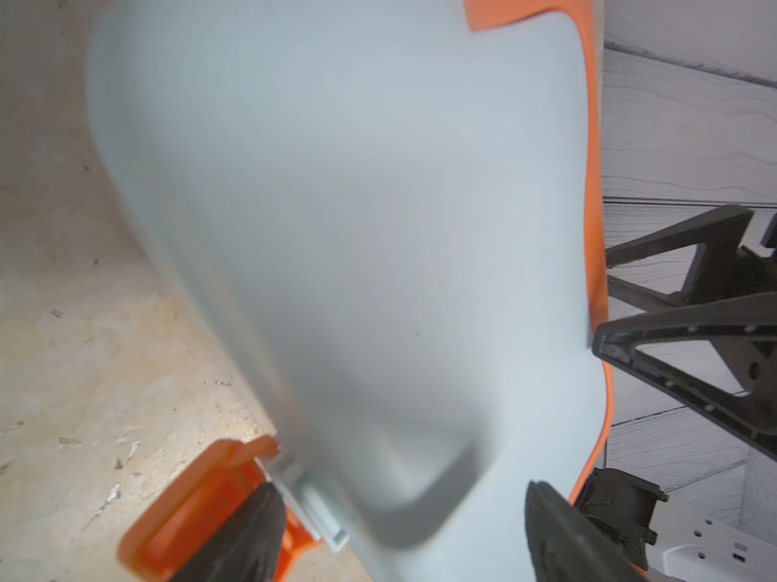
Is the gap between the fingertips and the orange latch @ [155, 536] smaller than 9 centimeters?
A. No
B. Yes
B
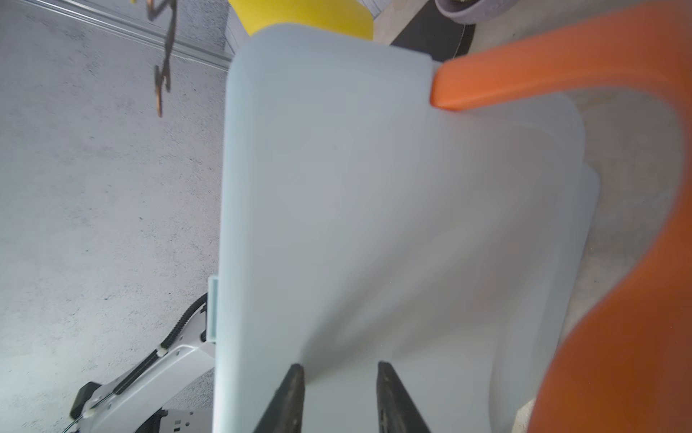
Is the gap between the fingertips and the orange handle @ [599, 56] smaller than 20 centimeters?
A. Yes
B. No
A
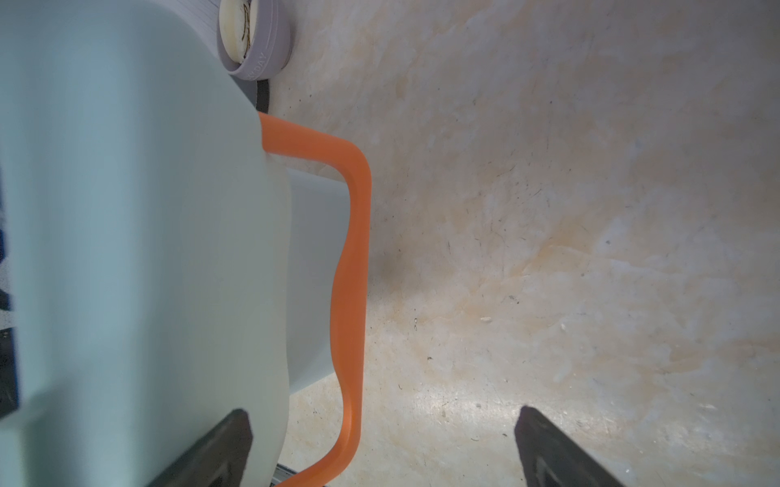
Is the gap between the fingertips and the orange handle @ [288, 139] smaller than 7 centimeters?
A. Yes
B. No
B
